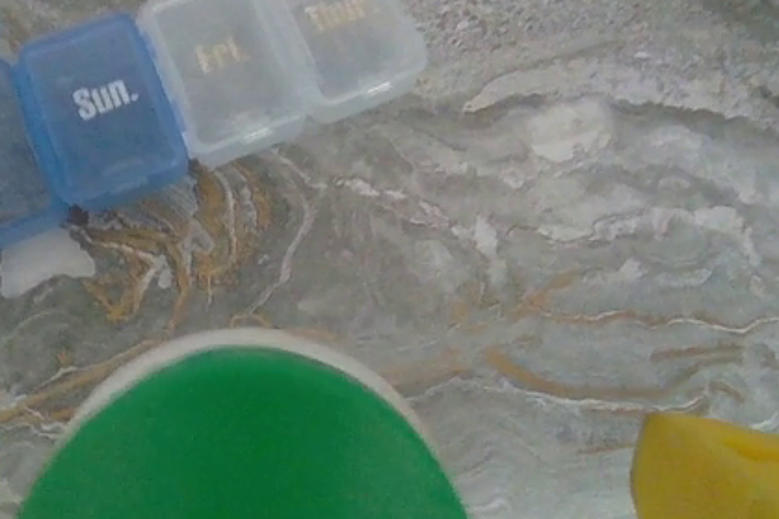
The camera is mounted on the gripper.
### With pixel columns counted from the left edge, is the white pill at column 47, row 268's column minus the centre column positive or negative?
Negative

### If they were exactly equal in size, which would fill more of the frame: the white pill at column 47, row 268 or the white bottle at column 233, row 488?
The white bottle

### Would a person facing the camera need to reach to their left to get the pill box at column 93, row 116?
No

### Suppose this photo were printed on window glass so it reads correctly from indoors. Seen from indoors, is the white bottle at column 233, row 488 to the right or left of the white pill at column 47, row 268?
Right

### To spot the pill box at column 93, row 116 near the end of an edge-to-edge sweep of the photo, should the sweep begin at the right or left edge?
Right

